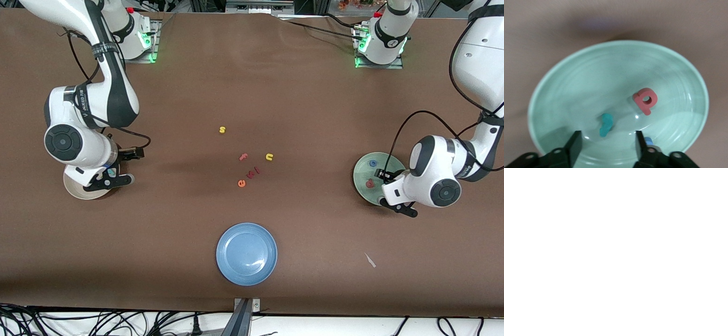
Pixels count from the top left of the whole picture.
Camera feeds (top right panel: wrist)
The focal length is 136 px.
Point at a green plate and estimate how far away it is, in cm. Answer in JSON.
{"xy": [556, 80], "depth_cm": 12.7}
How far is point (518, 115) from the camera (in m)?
0.158
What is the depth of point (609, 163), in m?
0.196
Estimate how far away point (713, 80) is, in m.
0.168
